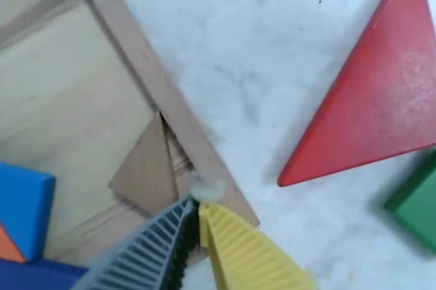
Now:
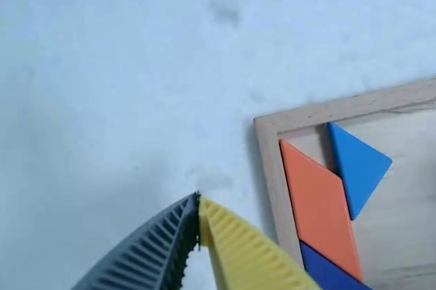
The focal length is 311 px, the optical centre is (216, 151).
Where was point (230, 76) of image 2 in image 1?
out of view
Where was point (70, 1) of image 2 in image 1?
out of view
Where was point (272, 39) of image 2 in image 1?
out of view
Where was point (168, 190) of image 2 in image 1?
out of view
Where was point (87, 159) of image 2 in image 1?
out of view
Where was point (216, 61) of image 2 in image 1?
out of view
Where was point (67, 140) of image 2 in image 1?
out of view
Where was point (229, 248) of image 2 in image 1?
moved
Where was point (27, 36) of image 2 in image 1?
out of view
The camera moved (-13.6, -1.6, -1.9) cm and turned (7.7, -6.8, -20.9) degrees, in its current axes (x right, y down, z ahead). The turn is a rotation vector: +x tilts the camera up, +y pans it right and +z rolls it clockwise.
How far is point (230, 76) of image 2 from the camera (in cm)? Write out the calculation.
Same point in image 1: out of view, so can't triangulate
Estimated depth ≈ 17.6 cm
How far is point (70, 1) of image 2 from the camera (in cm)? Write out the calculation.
Same point in image 1: out of view, so can't triangulate
Estimated depth ≈ 19.6 cm
